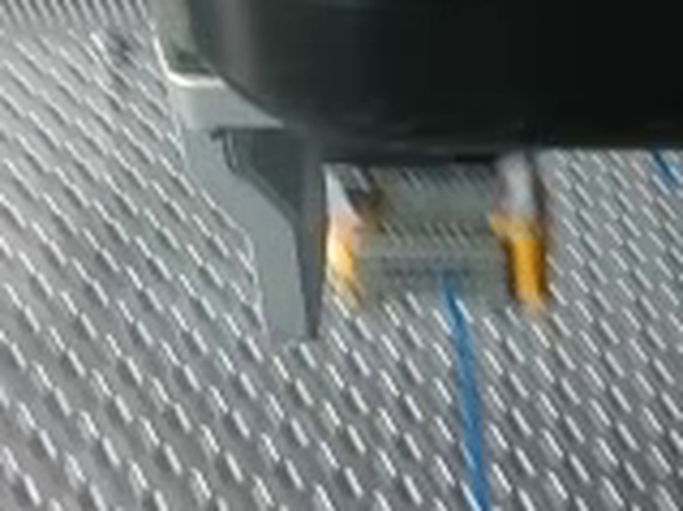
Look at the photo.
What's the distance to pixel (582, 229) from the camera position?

approx. 578 mm

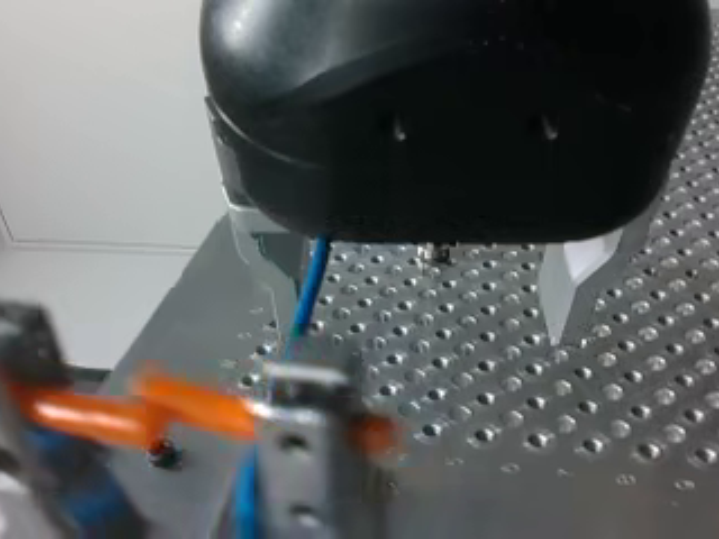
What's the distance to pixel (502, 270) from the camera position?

approx. 353 mm

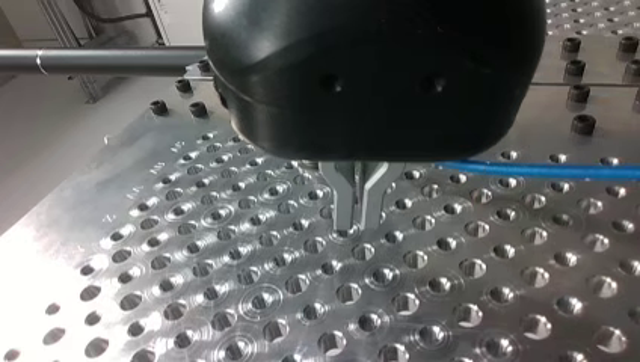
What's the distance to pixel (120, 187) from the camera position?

approx. 237 mm

